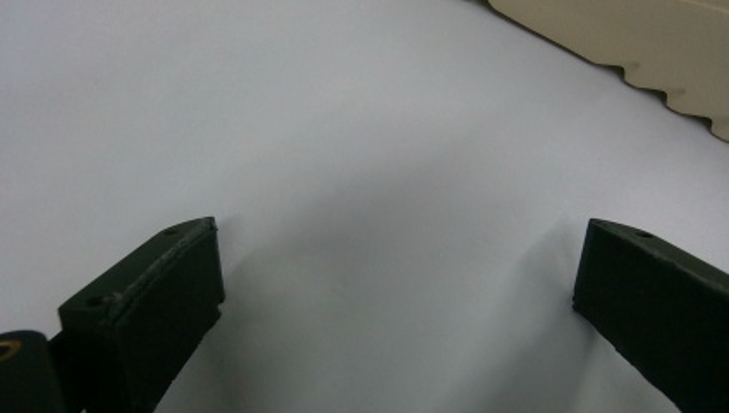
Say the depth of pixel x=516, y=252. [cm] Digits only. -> 11.8
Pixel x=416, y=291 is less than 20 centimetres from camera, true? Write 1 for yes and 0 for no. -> 1
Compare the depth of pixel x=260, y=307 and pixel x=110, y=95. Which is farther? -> pixel x=110, y=95
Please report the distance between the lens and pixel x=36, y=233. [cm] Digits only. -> 12.1
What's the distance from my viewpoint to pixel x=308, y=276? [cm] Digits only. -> 12.7
